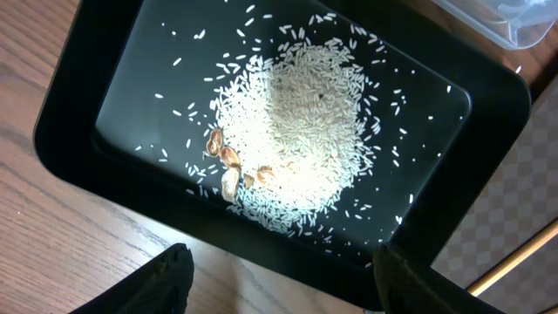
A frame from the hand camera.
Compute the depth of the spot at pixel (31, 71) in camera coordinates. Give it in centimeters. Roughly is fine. The spot at pixel (31, 71) sits about 20 centimeters away.
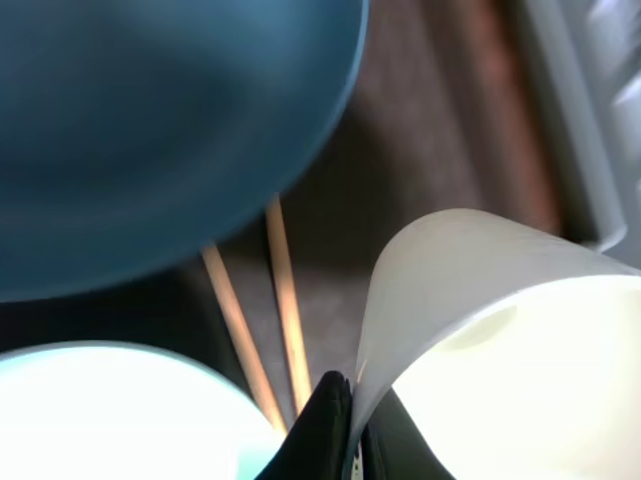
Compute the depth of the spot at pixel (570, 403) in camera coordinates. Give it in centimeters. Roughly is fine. The spot at pixel (570, 403) sits about 11 centimeters away.
